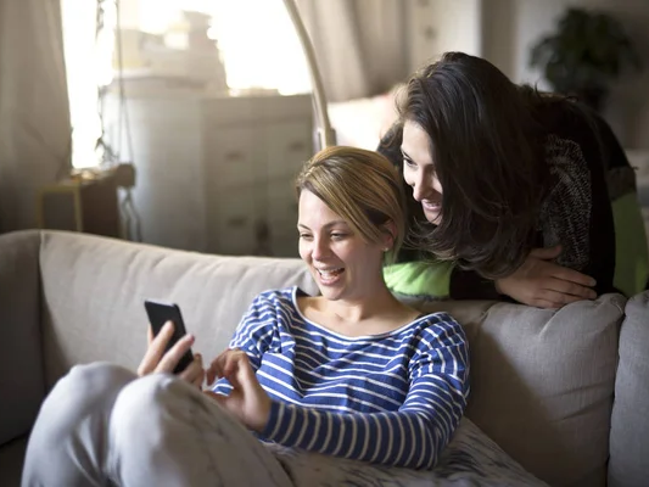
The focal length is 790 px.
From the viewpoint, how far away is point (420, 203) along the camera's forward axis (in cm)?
131

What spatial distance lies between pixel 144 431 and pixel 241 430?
0.13 m

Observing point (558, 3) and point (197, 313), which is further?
point (558, 3)

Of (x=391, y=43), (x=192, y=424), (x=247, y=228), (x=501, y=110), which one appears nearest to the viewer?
(x=192, y=424)

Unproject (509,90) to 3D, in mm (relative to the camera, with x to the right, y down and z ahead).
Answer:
(274, -226, 1159)

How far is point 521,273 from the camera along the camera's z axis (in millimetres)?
1297

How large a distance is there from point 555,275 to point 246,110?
1.55 m

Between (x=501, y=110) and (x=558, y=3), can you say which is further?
(x=558, y=3)

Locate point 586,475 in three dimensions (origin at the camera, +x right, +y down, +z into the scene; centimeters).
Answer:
(40, 36, 121)

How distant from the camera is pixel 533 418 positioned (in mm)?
1232

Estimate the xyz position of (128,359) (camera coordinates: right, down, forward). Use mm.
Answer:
(-406, 241, 1631)

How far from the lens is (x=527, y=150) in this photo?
3.76ft

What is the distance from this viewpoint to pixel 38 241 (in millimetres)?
1781

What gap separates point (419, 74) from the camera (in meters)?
1.19

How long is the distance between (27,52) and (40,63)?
4cm

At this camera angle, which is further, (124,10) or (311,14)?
(311,14)

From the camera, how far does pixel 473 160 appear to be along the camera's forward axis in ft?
3.64

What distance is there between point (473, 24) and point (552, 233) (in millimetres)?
2401

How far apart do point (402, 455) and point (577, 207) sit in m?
0.48

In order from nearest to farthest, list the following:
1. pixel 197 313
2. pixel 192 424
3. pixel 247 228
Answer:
pixel 192 424 < pixel 197 313 < pixel 247 228

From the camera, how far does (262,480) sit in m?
0.96

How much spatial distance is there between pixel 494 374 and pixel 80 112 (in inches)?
57.2

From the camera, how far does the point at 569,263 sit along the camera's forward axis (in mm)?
1267
